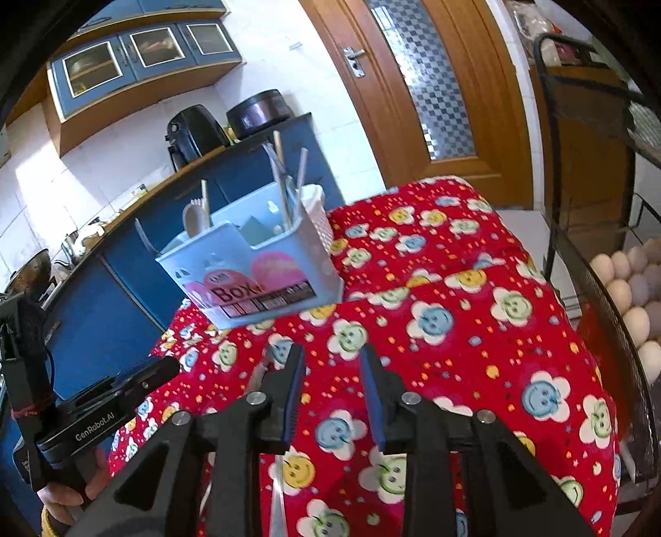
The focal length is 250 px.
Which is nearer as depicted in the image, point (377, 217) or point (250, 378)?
point (250, 378)

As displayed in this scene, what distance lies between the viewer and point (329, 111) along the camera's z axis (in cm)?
114.2

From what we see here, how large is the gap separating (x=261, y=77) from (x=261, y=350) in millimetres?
1565

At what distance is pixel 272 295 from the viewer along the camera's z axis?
0.867 ft

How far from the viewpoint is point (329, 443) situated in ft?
0.52

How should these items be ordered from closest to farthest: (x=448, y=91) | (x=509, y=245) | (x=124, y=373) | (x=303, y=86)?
(x=124, y=373), (x=509, y=245), (x=448, y=91), (x=303, y=86)

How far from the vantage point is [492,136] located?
891 millimetres

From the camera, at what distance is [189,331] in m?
0.37

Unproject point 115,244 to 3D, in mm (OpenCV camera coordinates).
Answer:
(-573, -113, 483)

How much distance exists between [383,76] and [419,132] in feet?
1.13

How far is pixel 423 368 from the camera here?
17.4 centimetres

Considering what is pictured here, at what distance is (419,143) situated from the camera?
3.566ft

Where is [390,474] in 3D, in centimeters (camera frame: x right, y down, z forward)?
(3.7, 11.9, 12.5)

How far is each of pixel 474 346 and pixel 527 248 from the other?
3.596 ft

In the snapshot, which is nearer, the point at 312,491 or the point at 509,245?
the point at 312,491

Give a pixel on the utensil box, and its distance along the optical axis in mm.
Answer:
[248, 273], 244 mm

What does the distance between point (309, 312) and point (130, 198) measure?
1.17m

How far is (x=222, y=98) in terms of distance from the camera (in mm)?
1214
